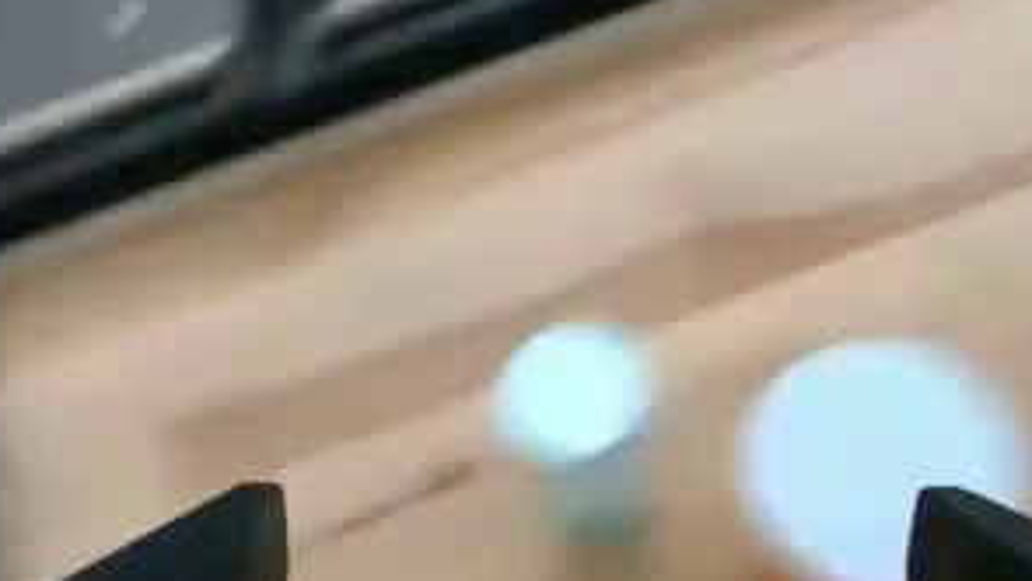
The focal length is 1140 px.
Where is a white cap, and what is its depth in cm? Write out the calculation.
Location: (879, 421)
Edges: (770, 543), (978, 373)
Size in the image = √((978 - 770)² + (543 - 373)²) = 269 px
Real size ≈ 4.6 cm
Distance from the camera = focal length × real size / size in the image = 1140 × 4.6 / 269 = 19.5 cm
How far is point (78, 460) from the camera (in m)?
0.290
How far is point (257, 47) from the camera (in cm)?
32.3
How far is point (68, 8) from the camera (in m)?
1.660
